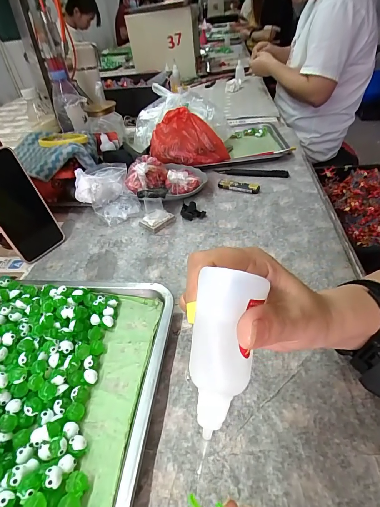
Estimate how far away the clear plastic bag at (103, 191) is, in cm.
54.8
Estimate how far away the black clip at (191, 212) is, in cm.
52.1
